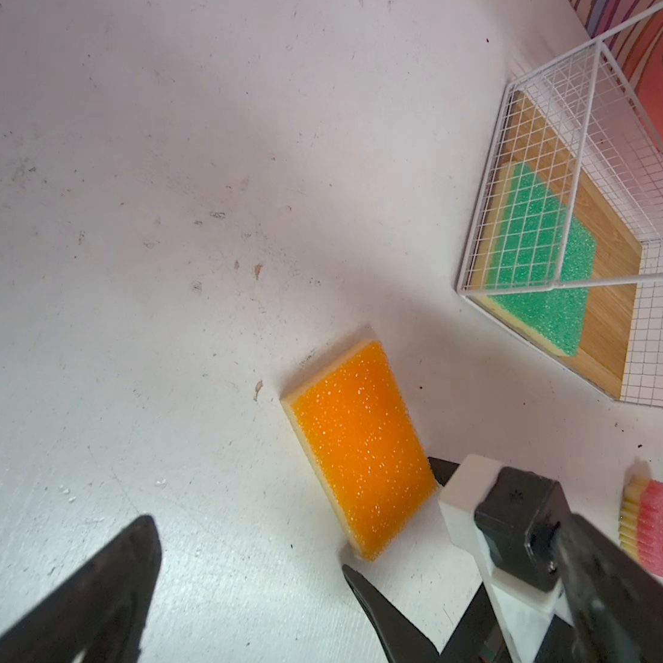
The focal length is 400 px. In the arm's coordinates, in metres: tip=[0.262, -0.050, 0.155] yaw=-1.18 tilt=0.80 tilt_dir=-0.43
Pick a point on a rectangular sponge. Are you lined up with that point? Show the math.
Rectangular sponge: at (348, 409)
Spot straight below the gripper: (191, 425)
Offset right in the picture ~ 0.089 m
Offset up in the picture ~ 0.000 m
Picture right, in the arm's axes = (cos(yaw), sin(yaw)) = (cos(-1.18), sin(-1.18)) = (0.381, -0.925)
Picture up, in the arm's axes = (-sin(yaw), cos(yaw)) = (0.925, 0.381)
Move = offset right * picture right + offset up * picture up = 0.089 * (0.381, -0.925) + 0.000 * (0.925, 0.381) = (0.034, -0.082) m
Goal = tip + move = (0.262, -0.050) + (0.034, -0.082) = (0.296, -0.132) m
Length of the move = sqrt(0.034**2 + (-0.082)**2) = 0.089 m
Lined up (within 0.02 m)? 0.089 >= 0.02, so no
